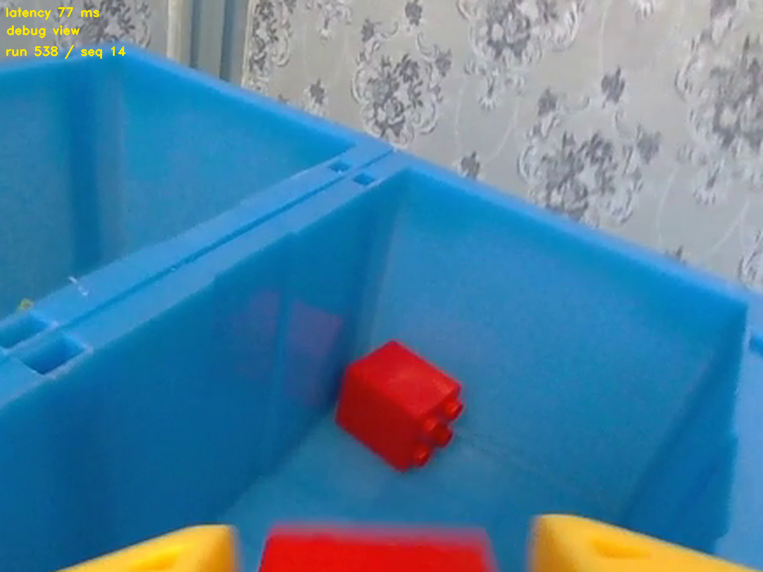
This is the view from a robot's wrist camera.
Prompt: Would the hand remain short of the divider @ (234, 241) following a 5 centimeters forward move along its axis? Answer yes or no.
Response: yes

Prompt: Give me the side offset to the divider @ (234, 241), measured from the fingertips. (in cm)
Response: left 4.1 centimeters

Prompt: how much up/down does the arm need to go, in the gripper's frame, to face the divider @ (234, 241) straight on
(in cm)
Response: up 0.2 centimeters

